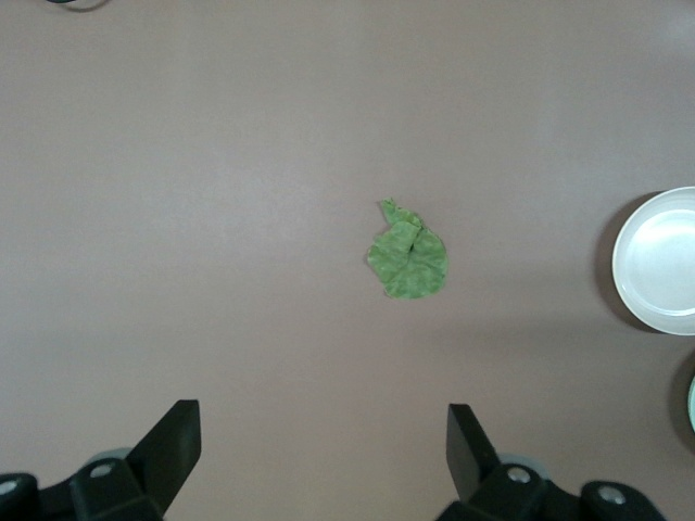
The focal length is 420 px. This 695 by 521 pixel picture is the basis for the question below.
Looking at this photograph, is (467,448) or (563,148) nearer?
(467,448)

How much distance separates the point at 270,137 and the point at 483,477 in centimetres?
57.2

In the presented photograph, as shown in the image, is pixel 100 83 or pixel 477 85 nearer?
pixel 477 85

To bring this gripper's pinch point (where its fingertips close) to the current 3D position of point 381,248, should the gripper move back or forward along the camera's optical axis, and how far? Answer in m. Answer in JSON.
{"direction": "forward", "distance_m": 0.439}

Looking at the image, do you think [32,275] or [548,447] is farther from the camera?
[32,275]

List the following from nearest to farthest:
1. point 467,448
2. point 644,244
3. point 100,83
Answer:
point 467,448 < point 644,244 < point 100,83

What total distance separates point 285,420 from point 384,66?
53.6cm

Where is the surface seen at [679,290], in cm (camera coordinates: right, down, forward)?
(44.8, 3.4, 56.9)

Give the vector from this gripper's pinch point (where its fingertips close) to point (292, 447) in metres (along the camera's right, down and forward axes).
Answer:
(-0.078, 0.214, 0.470)

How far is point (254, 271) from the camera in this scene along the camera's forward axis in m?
0.62

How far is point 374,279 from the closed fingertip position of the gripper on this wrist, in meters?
0.45

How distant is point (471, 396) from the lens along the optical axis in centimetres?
60.9

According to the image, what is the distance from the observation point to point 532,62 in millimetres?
574

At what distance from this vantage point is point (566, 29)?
569 millimetres

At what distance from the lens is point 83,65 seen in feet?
2.04

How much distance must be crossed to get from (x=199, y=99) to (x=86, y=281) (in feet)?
1.07

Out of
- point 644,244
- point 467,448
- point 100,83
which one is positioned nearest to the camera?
point 467,448

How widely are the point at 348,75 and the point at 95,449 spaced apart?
0.69 metres

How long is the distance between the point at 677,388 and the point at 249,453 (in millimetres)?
628

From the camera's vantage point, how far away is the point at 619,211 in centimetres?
57.8

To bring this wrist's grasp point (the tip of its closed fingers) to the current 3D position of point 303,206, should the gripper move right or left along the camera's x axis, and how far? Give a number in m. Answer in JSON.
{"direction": "left", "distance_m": 0.058}

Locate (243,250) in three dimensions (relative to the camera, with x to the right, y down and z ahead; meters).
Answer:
(-0.158, -0.022, 0.621)

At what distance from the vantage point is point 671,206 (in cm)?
56.2

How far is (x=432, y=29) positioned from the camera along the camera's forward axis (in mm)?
582

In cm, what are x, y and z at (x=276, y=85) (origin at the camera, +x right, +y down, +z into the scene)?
(-10.7, -25.9, 60.3)

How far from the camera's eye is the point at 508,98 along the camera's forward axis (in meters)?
0.58

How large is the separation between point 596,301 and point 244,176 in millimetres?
533
